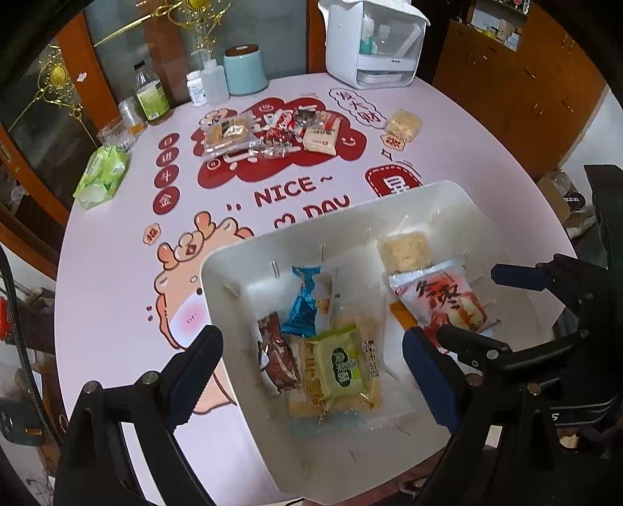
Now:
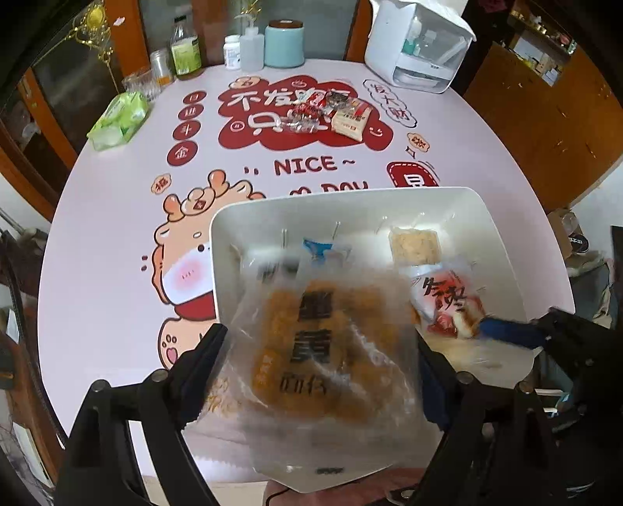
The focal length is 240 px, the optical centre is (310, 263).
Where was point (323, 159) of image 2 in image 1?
[301, 181]
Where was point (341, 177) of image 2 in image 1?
[321, 196]
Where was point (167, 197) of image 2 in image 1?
[160, 246]
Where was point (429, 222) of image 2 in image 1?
[415, 223]
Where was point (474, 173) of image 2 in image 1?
[454, 160]
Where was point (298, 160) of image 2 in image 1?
[277, 188]
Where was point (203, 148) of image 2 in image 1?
[185, 192]
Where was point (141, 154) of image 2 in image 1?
[128, 207]
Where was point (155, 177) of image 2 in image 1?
[145, 228]
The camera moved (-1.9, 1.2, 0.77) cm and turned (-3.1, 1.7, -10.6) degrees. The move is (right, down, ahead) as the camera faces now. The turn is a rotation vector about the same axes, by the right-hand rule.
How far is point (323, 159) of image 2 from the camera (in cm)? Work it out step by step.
In image 1: (301, 181)
Lens distortion: too large to triangulate
Depth: about 34.5 cm
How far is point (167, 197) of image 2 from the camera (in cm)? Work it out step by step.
In image 1: (160, 246)
Lens distortion: too large to triangulate
Depth: about 29.2 cm
